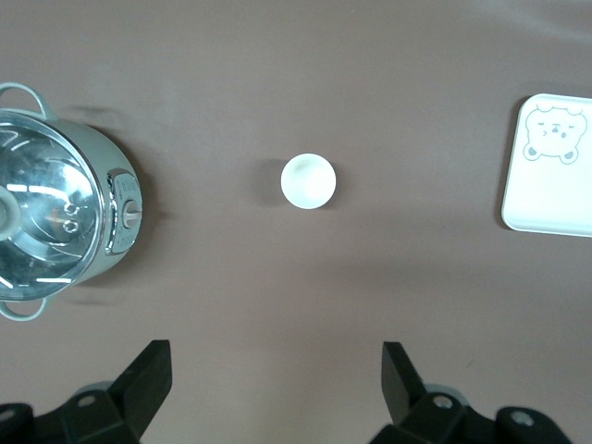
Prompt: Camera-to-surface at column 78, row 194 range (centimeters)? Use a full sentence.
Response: The surface at column 78, row 194 is at a depth of 51.9 cm.

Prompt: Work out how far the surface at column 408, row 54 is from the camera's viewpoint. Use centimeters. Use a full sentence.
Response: The camera sees the surface at column 408, row 54 at a depth of 56.0 cm.

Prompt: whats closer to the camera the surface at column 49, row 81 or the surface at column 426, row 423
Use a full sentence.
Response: Of the surface at column 49, row 81 and the surface at column 426, row 423, the shallower in depth is the surface at column 426, row 423.

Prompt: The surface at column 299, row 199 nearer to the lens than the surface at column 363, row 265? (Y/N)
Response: Y

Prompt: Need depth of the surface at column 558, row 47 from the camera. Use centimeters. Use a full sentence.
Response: The depth of the surface at column 558, row 47 is 56.4 cm.

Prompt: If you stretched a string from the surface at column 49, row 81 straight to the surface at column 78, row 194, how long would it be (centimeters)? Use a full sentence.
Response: The actual distance between the surface at column 49, row 81 and the surface at column 78, row 194 is close to 19.4 cm.

